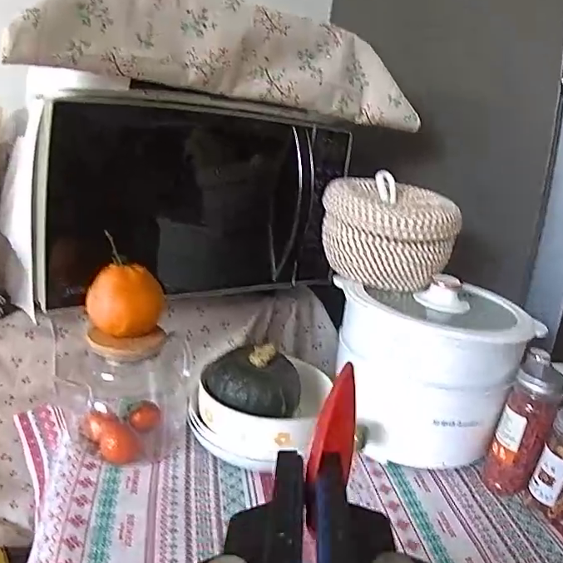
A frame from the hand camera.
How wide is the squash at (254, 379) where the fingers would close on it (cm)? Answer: 10.1 cm
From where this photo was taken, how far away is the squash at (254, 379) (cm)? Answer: 51.1 cm
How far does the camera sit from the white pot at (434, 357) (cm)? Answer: 50.2 cm
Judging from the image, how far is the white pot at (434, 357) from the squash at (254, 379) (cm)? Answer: 18.2 cm
